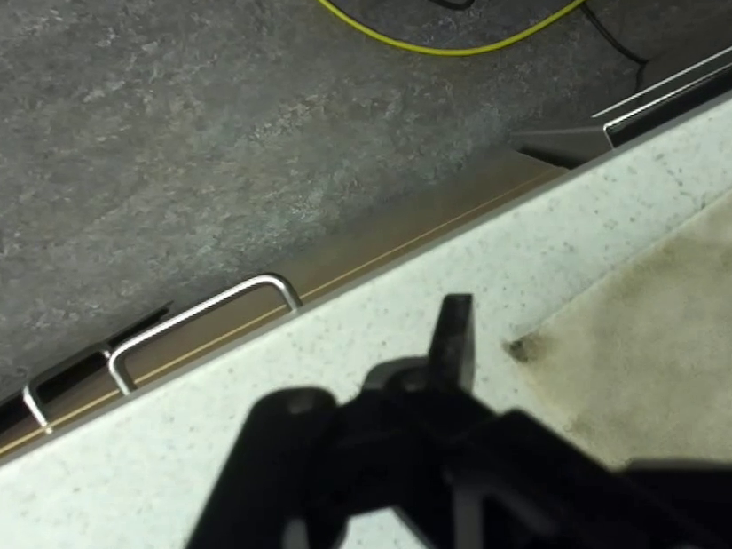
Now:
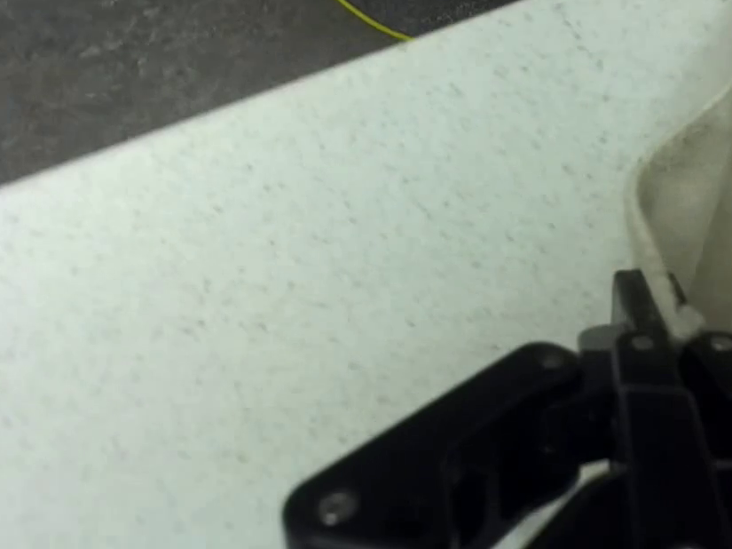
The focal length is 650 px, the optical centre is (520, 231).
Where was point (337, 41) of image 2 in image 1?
[341, 56]
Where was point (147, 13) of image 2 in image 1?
[146, 49]
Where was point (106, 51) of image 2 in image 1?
[109, 91]
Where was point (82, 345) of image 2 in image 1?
hidden
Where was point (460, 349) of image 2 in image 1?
hidden
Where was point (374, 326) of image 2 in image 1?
hidden
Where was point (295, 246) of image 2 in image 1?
hidden
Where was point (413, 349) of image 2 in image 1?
hidden
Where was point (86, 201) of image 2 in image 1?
[233, 390]
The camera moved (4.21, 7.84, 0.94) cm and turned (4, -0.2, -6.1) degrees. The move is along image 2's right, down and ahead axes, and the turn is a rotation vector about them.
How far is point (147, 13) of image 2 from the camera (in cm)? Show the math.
In image 1: (146, 49)
Lens distortion: small
Without the rotation = (146, 49) rotated by (-4, 0.2, 6.1) degrees = (175, 60)
Shift in y = 60 - 13 = 47 px
Pixels from centre = 60 - 231 = -171 px
Depth = (focal length * move down - pixels from centre * move ahead) / shift = (650 * 7.84 - (-171) * 0.94) / 47 = (5096 - (-160.74)) / 47 = 5256.74 / 47 = 111.8 cm
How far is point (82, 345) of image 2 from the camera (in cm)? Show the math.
In image 1: hidden, so can't triangulate
Depth: about 24.3 cm
